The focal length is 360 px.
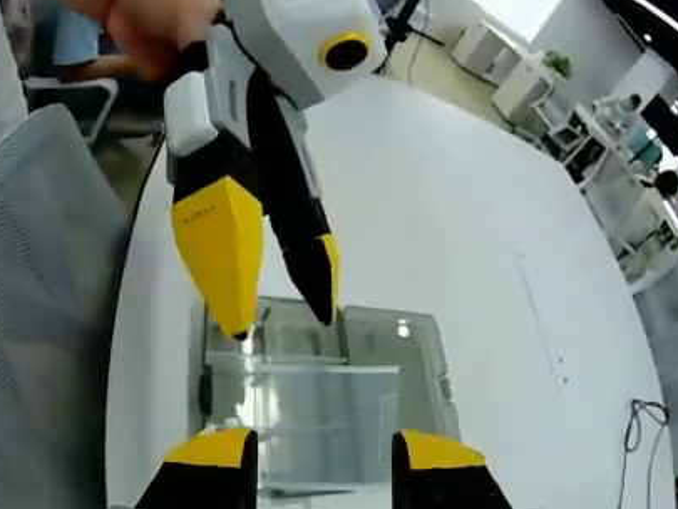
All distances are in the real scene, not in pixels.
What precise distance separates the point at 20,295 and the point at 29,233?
0.156 feet

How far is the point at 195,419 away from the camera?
0.796ft

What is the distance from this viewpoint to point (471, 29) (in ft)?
12.52

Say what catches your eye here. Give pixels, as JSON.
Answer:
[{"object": "clear divider", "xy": [310, 404]}]

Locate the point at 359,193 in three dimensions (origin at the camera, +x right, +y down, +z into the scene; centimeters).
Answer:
(2.7, -8.3, 47.5)

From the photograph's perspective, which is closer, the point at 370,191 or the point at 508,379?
the point at 508,379

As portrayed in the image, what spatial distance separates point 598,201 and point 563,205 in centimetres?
132.5

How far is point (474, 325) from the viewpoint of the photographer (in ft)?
1.40

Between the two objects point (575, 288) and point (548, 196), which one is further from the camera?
point (548, 196)

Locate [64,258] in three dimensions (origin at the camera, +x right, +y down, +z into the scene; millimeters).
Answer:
(-229, 0, 232)

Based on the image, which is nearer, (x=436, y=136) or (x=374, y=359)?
(x=374, y=359)

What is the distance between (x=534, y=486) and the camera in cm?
32.3

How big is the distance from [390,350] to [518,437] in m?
0.22

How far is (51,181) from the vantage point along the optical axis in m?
0.20

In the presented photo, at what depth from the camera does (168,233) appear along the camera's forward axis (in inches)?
12.83

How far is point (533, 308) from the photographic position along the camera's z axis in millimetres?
505

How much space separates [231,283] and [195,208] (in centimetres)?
2.6

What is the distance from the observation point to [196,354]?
0.27m
